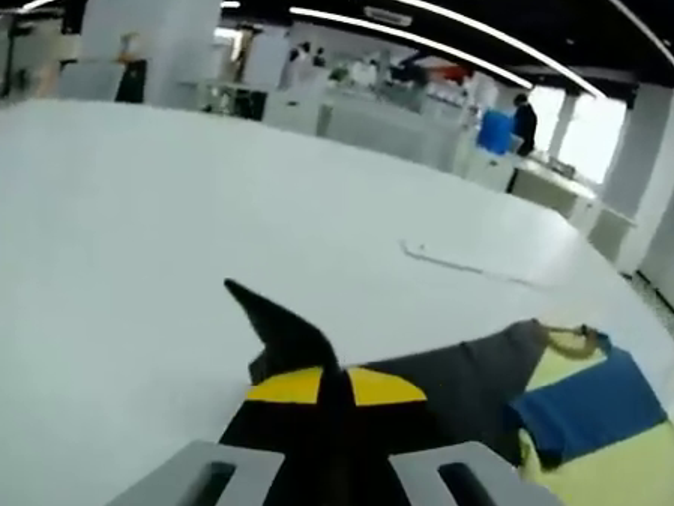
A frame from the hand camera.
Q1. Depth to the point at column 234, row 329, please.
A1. Its depth is about 280 mm.

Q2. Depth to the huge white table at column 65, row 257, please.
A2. Its depth is about 275 mm.

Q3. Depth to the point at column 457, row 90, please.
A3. Its depth is about 5027 mm.

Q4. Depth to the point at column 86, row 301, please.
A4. Its depth is about 241 mm.

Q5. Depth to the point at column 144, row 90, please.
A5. Its depth is about 1954 mm.

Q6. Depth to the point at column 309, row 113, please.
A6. Its depth is about 2088 mm.

